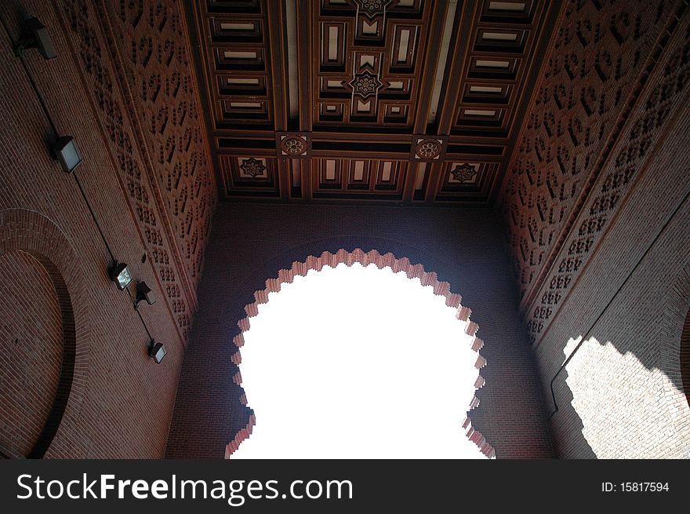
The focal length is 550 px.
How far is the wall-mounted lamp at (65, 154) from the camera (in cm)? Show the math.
Opposite edges: (60, 136), (73, 170)
Real span ≈ 26.5 cm
Span in the image = sqrt((73 - 60)^2 + (170 - 136)^2) = 36 px
Distance from the camera = focal length * real span / span in the image = 550 * 26.5 / 36 = 404.9 cm
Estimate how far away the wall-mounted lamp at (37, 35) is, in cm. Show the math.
Opposite edges: (22, 20), (56, 57)
Real span ≈ 31.5 cm
Span in the image = sqrt((56 - 22)^2 + (57 - 20)^2) = 50 px
Distance from the camera = focal length * real span / span in the image = 550 * 31.5 / 50 = 346.5 cm
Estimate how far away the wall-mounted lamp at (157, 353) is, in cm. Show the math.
Opposite edges: (163, 343), (153, 361)
Real span ≈ 22.0 cm
Span in the image = sqrt((163 - 153)^2 + (361 - 343)^2) = 21 px
Distance from the camera = focal length * real span / span in the image = 550 * 22.0 / 21 = 576.2 cm
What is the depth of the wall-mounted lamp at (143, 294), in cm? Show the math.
Opposite edges: (138, 281), (138, 305)
Real span ≈ 23.8 cm
Span in the image = 305 - 281 = 24 px
Distance from the camera = focal length * real span / span in the image = 550 * 23.8 / 24 = 545.4 cm
